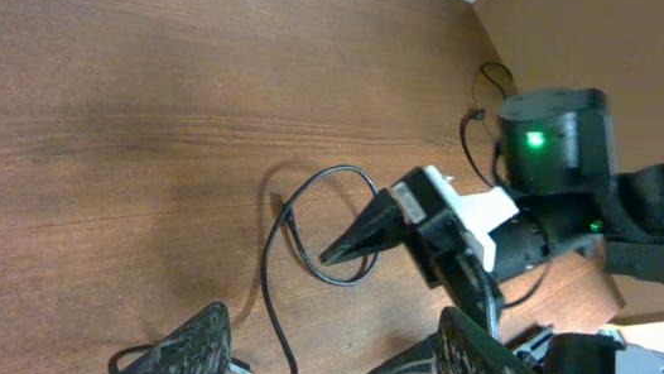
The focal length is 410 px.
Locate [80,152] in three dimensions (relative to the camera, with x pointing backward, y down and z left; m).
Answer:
(-0.355, -0.030, 0.216)

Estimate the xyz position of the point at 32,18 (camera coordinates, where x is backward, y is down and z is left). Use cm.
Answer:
(-38.0, -15.6, 27.7)

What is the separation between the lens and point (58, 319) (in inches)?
11.82

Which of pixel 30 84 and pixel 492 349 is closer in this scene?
pixel 492 349

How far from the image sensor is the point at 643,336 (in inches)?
32.35

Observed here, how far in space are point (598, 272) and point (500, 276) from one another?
2.299 feet

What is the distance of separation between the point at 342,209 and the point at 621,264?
29.5 cm

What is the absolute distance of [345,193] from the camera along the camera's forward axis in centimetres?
51.4

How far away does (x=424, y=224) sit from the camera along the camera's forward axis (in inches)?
9.62

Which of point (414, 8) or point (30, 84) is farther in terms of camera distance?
point (414, 8)

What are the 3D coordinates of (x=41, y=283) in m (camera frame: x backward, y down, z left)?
(-0.303, 0.071, 0.213)

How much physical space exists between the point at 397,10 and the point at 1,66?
65.2 centimetres

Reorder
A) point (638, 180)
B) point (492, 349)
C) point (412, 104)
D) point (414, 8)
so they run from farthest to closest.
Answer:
1. point (414, 8)
2. point (412, 104)
3. point (638, 180)
4. point (492, 349)

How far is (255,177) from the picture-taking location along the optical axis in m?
0.45

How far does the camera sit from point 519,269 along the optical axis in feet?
0.97

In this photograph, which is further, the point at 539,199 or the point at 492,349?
the point at 539,199

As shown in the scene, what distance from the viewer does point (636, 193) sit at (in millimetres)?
282

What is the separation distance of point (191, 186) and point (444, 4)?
80.5 cm

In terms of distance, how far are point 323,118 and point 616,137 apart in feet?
2.20

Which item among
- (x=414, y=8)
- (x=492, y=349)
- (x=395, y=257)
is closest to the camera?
(x=492, y=349)

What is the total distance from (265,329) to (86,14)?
0.36 meters

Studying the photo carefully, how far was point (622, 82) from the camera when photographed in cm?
81.8

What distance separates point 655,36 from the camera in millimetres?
769
